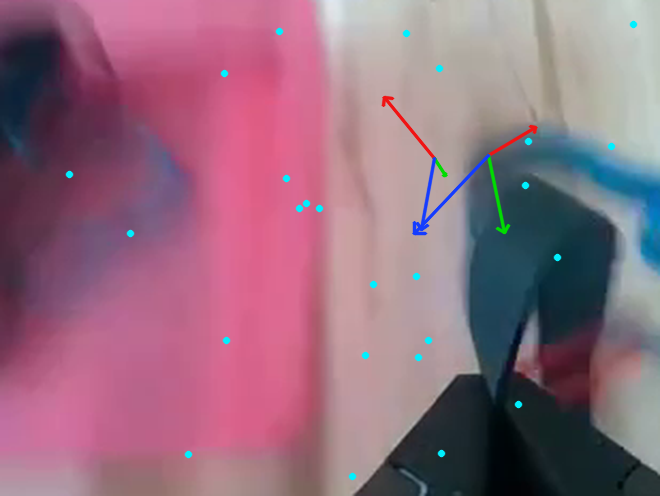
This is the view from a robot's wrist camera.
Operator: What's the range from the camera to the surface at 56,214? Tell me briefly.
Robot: The depth is 11.6 inches.
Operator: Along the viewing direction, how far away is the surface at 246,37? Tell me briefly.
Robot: 11.9 inches, roughly.
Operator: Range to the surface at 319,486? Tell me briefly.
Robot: 9.2 inches from the camera.
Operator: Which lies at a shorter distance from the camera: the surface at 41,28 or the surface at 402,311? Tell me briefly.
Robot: The surface at 402,311 sits closer.
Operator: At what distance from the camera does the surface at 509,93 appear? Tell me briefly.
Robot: 10.7 inches from the camera.
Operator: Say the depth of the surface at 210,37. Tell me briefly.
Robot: About 12.0 inches from the camera.
